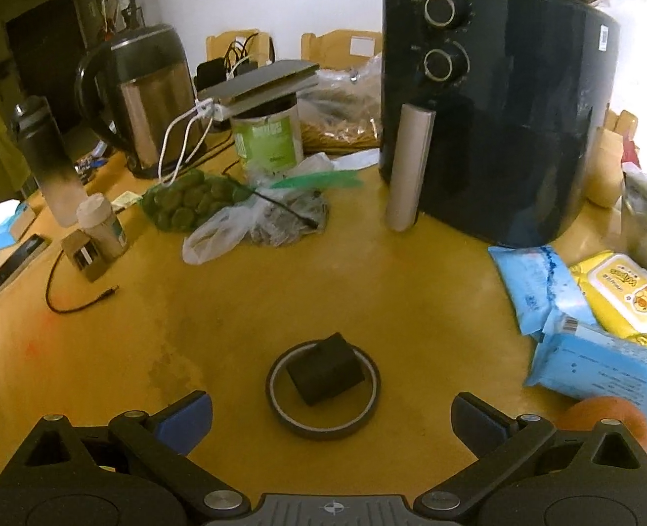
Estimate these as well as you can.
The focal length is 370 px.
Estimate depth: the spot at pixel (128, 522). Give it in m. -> 0.041
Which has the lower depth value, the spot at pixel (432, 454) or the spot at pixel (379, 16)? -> spot at pixel (432, 454)
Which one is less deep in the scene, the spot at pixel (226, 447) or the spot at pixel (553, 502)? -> spot at pixel (553, 502)
